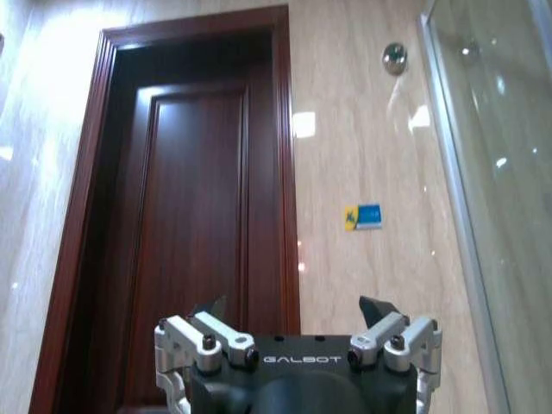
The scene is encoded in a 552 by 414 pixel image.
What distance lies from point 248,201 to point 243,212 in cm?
3.8

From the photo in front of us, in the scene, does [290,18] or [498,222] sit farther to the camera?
[290,18]

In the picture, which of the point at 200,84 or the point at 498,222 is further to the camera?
the point at 200,84

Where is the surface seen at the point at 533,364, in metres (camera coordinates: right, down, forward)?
(0.629, 0.285, 0.688)

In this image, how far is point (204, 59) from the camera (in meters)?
1.193

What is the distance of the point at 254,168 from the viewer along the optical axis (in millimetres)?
1088

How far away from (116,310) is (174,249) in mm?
259

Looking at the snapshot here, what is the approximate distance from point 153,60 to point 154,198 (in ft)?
1.496

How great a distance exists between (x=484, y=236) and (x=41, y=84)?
169.4 centimetres

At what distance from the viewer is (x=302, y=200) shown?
93.4 centimetres

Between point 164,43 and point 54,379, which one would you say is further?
point 164,43

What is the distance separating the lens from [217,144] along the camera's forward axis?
1.138 meters

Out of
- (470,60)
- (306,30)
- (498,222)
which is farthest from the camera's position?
(306,30)

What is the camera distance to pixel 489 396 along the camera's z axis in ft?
2.371

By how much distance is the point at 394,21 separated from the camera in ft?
3.502

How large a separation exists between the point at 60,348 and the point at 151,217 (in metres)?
0.417

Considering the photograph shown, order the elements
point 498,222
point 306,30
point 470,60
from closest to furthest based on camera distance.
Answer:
point 498,222
point 470,60
point 306,30

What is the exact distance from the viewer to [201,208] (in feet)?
3.529

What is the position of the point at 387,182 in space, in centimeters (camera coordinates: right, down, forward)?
(35.5, -6.9, 91.1)

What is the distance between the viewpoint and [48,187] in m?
1.051

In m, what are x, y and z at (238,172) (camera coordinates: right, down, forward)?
(-0.156, -0.114, 1.095)

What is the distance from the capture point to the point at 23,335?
919 millimetres

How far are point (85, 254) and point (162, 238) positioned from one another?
253 mm
